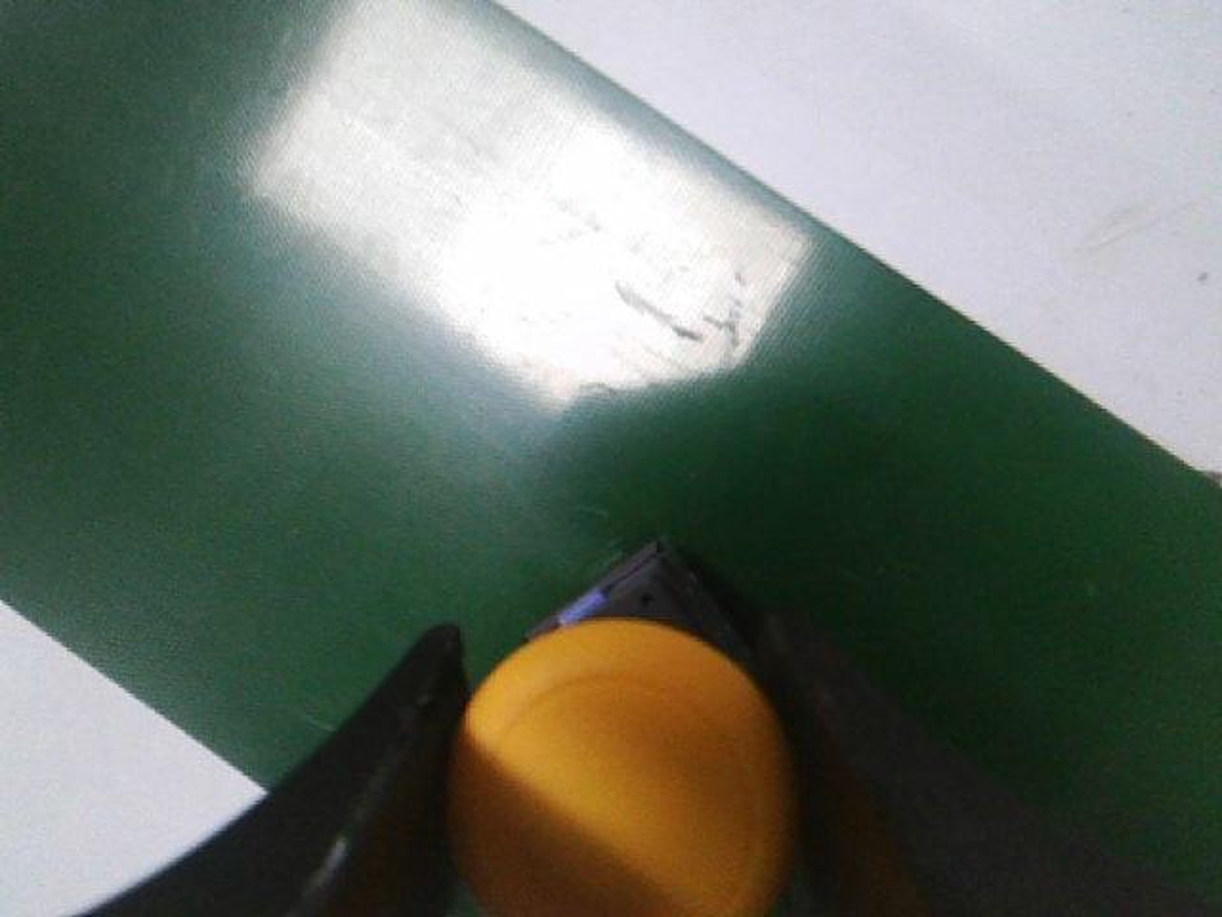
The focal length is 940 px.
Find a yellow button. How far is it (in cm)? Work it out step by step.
Pixel: (621, 774)
Edge pixels: (451, 768), (791, 768)
Size in the image = 791 - 451 = 340 px
True size ≈ 3.5 cm
Distance from the camera = focal length × true size / size in the image = 940 × 3.5 / 340 = 9.7 cm
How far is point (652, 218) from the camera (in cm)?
17.5
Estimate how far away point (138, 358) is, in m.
0.182
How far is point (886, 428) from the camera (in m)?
0.173
